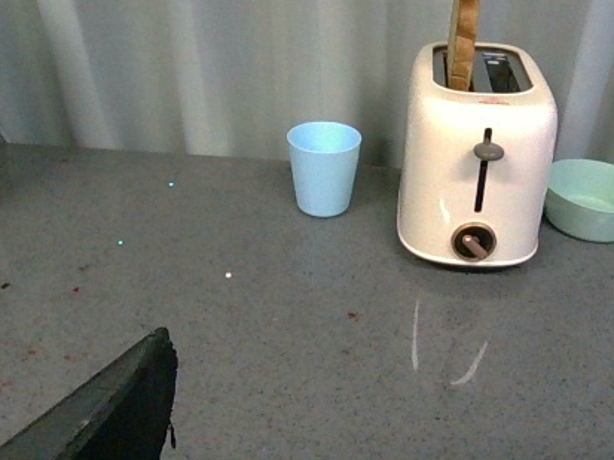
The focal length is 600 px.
Input: How far forward along the approach axis does the white appliance at pixel (477,146) sit relative to the gripper's fingertips? No need to be exact. Use a full sentence.
Output: The forward distance from the fingertips along the approach axis to the white appliance at pixel (477,146) is 14 inches.
Input: Sideways distance, fingertips to the white appliance at pixel (477,146)? No need to be exact. Use a full sentence.
Output: The lateral offset of the white appliance at pixel (477,146) from the gripper fingertips is 3 inches right.
